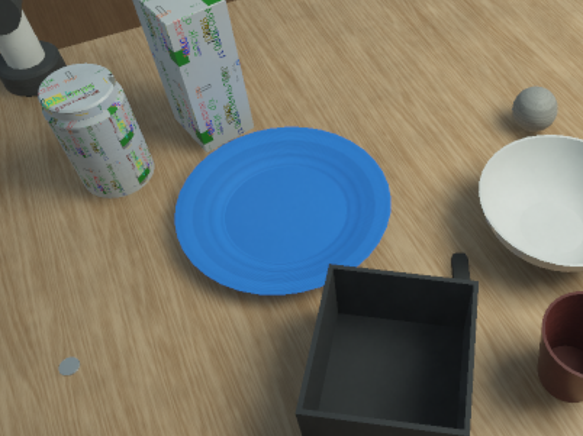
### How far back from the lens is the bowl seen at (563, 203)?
Depth: 70.2 centimeters.

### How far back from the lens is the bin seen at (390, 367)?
Depth: 61.0 centimeters.

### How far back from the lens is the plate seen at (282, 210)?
Depth: 74.3 centimeters.

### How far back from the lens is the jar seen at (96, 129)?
Depth: 69.7 centimeters.

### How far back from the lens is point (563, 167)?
Depth: 70.5 centimeters.

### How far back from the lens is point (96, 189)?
Depth: 77.1 centimeters.

